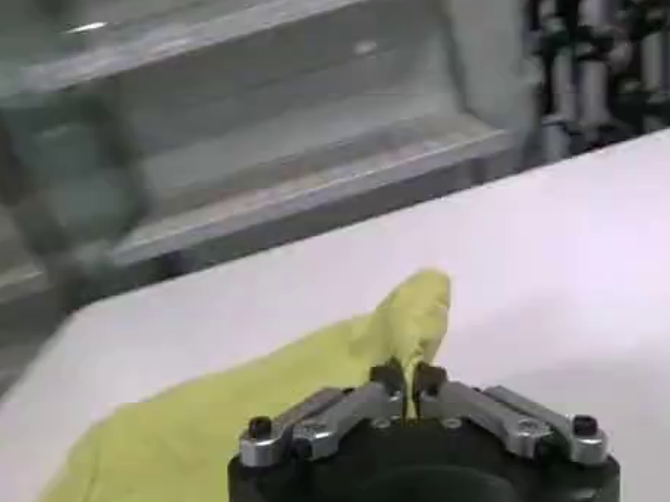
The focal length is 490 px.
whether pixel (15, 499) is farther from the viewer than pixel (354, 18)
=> no
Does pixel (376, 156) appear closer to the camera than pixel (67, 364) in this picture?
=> no
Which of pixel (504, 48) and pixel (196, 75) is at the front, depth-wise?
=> pixel (504, 48)
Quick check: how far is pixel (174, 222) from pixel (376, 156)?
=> 49.1 centimetres
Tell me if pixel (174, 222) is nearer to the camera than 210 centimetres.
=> yes
